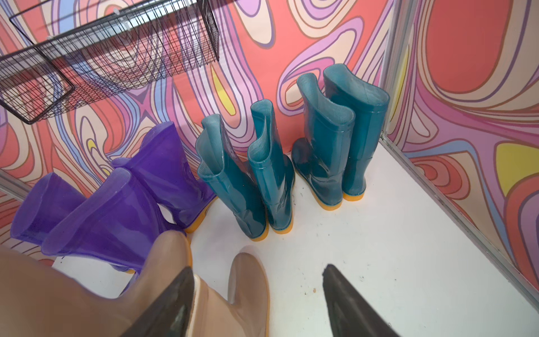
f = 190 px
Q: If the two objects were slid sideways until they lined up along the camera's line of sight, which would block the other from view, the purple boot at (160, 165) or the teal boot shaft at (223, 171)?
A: the teal boot shaft
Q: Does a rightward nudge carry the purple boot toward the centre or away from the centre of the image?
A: toward the centre
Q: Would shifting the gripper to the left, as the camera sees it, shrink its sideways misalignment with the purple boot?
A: yes
